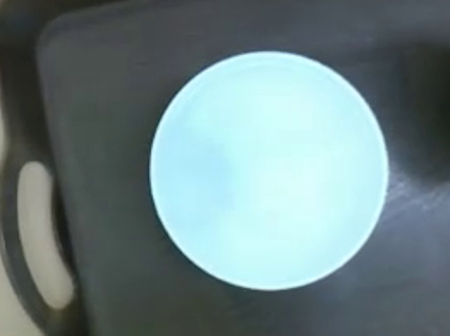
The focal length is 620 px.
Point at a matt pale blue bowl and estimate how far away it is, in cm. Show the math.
Location: (267, 151)
Edge pixels: (150, 170), (387, 170)
Size in pixels = 387 − 150 = 237 px
Physical size ≈ 13.1 cm
Distance = focal length × physical size / size in pixels = 620 × 13.1 / 237 = 34.3 cm
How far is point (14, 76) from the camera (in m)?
0.346
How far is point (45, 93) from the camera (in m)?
0.347
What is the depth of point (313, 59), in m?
0.344
